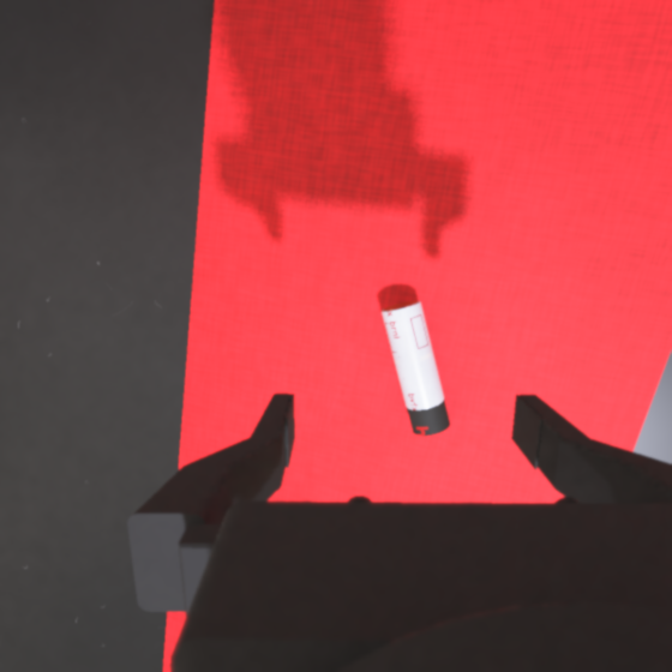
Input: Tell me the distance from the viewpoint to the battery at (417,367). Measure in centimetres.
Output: 24.1 centimetres
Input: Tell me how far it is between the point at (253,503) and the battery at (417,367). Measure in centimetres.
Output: 17.9 centimetres
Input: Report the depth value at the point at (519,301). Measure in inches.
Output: 9.5 inches
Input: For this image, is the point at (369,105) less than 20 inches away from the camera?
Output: yep
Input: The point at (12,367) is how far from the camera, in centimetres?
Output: 32.9 centimetres
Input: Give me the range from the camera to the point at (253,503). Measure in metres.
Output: 0.070 metres
